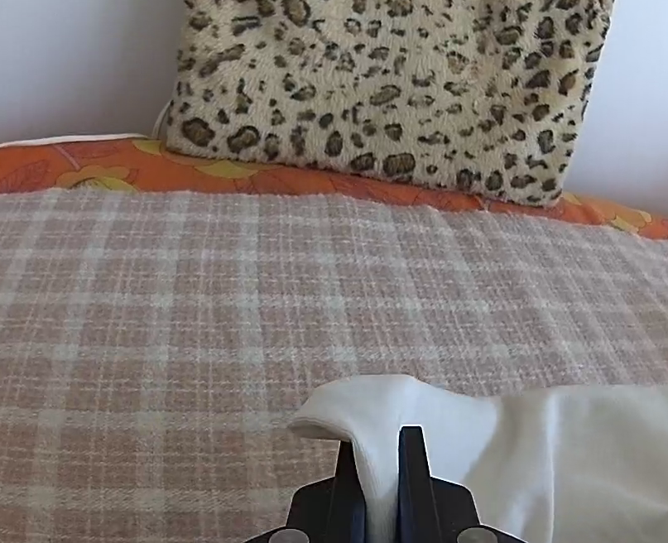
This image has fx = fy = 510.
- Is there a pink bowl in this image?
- nope
- At which pixel can you see the pink-and-cream checked blanket, and how far away, in cm?
- 18,339, 22 centimetres
- The spot at pixel 583,60 closer than 60 centimetres to the lens?
- yep
- From the camera, how far is the spot at pixel 146,227 in cm? Roughly is fine.
- 31 centimetres
